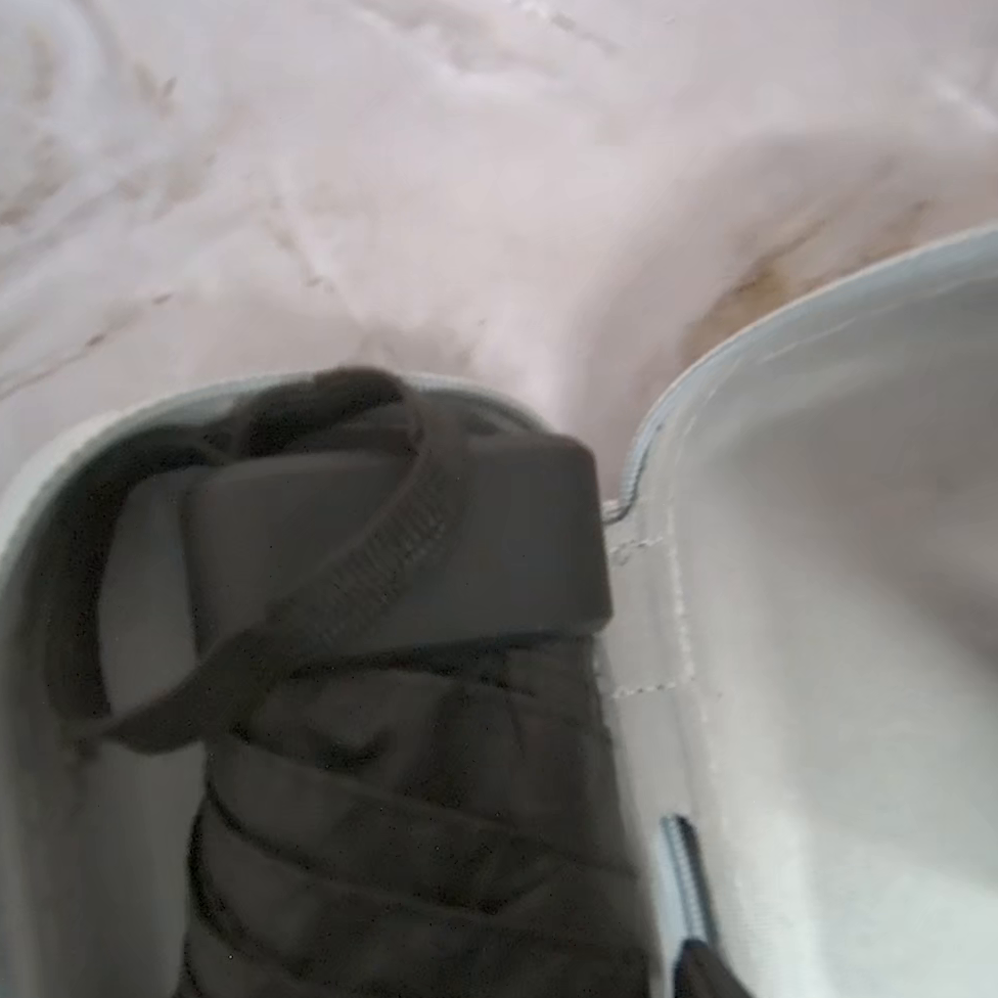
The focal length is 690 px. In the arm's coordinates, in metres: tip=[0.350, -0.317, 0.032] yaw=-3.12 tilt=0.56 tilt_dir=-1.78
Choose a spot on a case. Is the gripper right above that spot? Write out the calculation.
Case: pixel (883, 847)
Where the gripper would land: (451, 924)
Gap right in the image ~ 0.076 m
Gap up in the image ~ 0.008 m
Image right, in the arm's axes = (cos(yaw), sin(yaw)) = (cos(-3.12), sin(-3.12)) = (-1.000, -0.022)
Image up, in the arm's axes = (-sin(yaw), cos(yaw)) = (0.022, -1.000)
Move = gap right * image right + gap up * image up = 0.076 * (-1.000, -0.022) + 0.008 * (0.022, -1.000) = (-0.076, -0.010) m
Target = tip + move = (0.350, -0.317) + (-0.076, -0.010) = (0.274, -0.327) m
Length of the move = sqrt((-0.076)**2 + (-0.010)**2) = 0.077 m
Lined up (within 0.02 m)? 0.077 >= 0.02, so no
